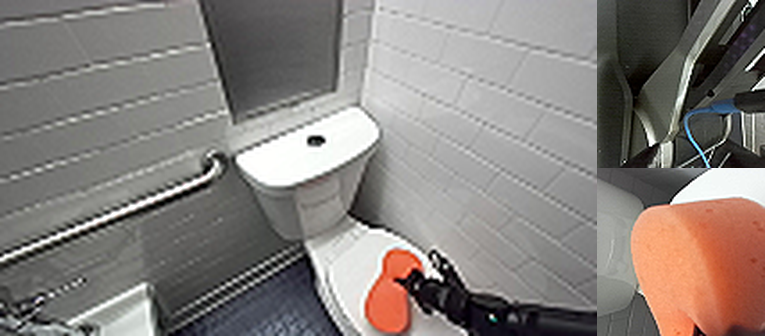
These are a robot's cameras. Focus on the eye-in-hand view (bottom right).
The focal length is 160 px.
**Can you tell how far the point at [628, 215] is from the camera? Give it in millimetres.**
409 millimetres

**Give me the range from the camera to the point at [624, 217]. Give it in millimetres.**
402 millimetres

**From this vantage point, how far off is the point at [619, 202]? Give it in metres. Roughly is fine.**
0.40 metres

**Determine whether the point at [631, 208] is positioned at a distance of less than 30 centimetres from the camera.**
no

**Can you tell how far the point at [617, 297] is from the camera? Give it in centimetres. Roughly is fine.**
43 centimetres

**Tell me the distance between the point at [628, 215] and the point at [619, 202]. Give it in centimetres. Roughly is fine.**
4 centimetres

